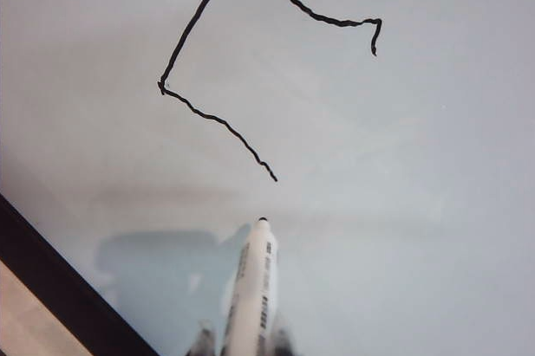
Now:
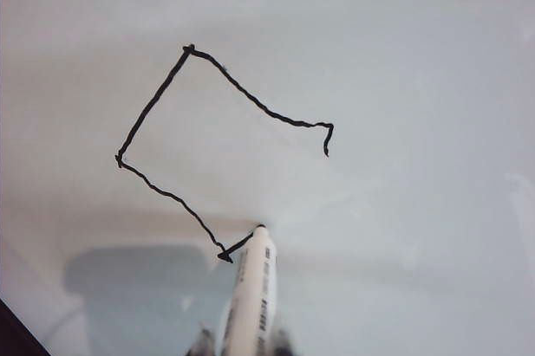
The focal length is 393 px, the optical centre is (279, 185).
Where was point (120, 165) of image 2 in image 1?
[163, 92]
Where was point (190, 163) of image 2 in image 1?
[233, 81]
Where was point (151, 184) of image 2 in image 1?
[194, 108]
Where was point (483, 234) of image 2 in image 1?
out of view
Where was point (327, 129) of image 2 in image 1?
[375, 26]
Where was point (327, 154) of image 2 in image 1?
[375, 54]
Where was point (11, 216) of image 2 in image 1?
[57, 159]
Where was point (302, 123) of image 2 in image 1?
[348, 22]
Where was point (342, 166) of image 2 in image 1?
[391, 65]
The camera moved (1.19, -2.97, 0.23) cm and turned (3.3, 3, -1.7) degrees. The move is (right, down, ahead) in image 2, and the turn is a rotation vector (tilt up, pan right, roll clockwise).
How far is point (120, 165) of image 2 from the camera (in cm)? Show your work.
Same point in image 1: (163, 92)
Lens distortion: small
With the camera's turn undone = (163, 92) rotated by (-3.3, -3, 1.7) degrees = (144, 111)
Disparity in y = 111 - 165 = -54 px
Pixels from centre = 111 - 185 = -74 px
Depth = (focal length * move down - pixels from centre * move ahead) / disparity = (393 * (-2.97) - (-74) * 0.23) / (-54) = (-1167.21 - (-17.02)) / (-54) = -1150.19 / (-54) = 21.3 cm
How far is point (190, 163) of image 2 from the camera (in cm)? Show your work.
Same point in image 1: (233, 81)
Lens distortion: small
With the camera's turn undone = (233, 81) rotated by (-3.3, -3, 1.7) degrees = (216, 103)
Disparity in y = 103 - 163 = -60 px
Pixels from centre = 103 - 185 = -82 px
Depth = (focal length * move down - pixels from centre * move ahead) / disparity = (393 * (-2.97) - (-82) * 0.23) / (-60) = (-1167.21 - (-18.86)) / (-60) = -1148.35 / (-60) = 19.1 cm
